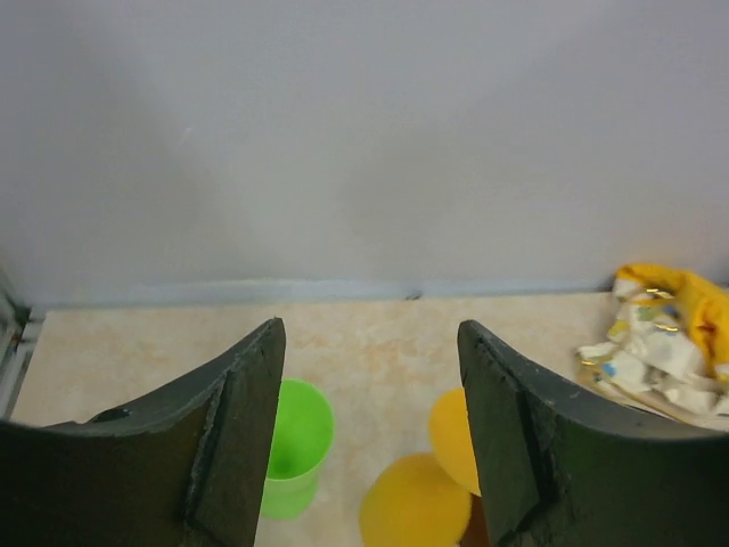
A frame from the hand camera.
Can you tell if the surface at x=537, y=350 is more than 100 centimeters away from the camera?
no
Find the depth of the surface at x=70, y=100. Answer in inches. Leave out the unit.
15.6
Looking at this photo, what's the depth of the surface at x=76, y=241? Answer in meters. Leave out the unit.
0.526
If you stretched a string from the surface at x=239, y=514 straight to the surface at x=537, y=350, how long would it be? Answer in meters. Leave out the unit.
0.612
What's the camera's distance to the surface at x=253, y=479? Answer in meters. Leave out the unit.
0.110
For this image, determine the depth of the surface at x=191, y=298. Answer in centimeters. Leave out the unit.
61.3
